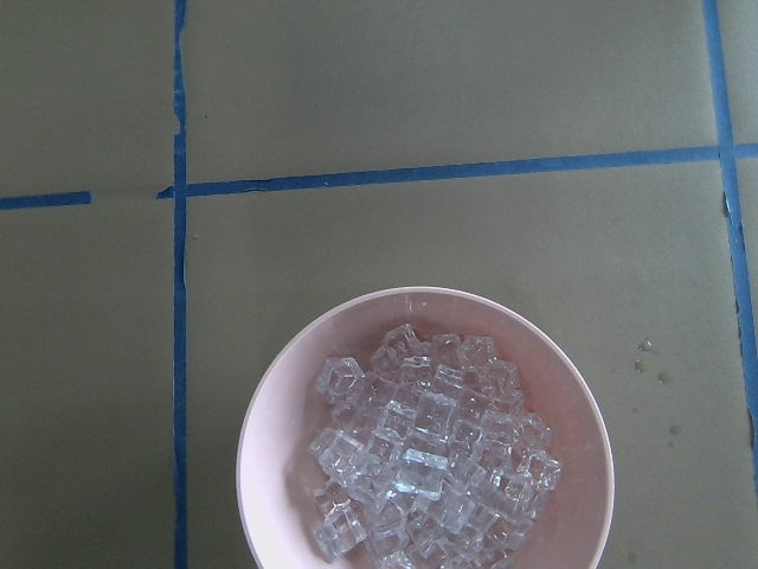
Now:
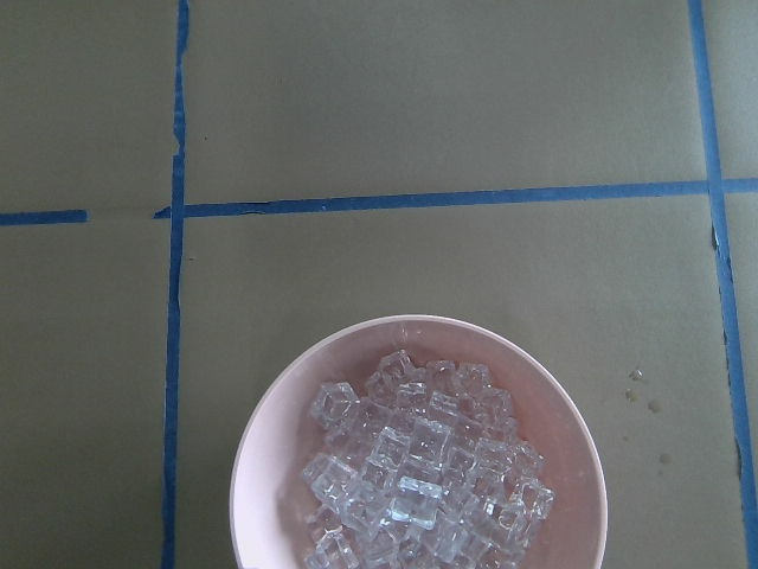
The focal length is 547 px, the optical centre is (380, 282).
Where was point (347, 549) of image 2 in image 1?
[355, 522]
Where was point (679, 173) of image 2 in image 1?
[689, 139]
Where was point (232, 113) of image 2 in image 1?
[232, 89]
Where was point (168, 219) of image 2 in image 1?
[171, 199]
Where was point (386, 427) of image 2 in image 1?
[392, 401]
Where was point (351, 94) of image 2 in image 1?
[351, 67]
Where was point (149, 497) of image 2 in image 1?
[161, 474]
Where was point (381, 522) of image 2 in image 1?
[388, 494]
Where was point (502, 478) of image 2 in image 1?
[509, 450]
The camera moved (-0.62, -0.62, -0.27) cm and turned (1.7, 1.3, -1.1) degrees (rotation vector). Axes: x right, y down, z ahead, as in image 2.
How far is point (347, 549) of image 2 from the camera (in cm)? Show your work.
Same point in image 1: (355, 522)
Lens distortion: small
Without the rotation = (355, 522) rotated by (-1.7, -1.3, 1.1) degrees = (337, 541)
Disparity in x = 337 − 347 = -10 px
Pixels from centre = 337 − 380 = -43 px
Depth = (focal length × move right − pixels from centre × move ahead) ÷ disparity = (547 × (-0.62) − (-43) × (-0.27)) ÷ (-10) = (-339.14 − 11.61) ÷ (-10) = -350.75 ÷ (-10) = 35.1 cm
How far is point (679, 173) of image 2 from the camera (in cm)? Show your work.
Same point in image 1: (689, 139)
Lens distortion: small
Without the rotation = (689, 139) rotated by (-1.7, -1.3, 1.1) degrees = (673, 164)
Disparity in y = 164 − 173 = -9 px, too small to triangulate
Estimated depth ≈ 40.7 cm
